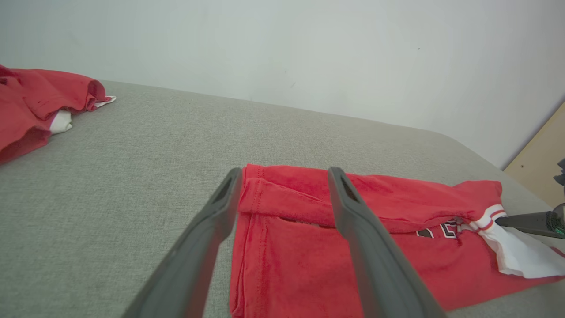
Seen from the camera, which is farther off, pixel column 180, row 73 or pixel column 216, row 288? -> Pixel column 180, row 73.
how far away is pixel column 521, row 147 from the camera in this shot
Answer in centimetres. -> 102.2 cm.
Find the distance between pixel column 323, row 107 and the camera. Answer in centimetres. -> 73.3 cm.
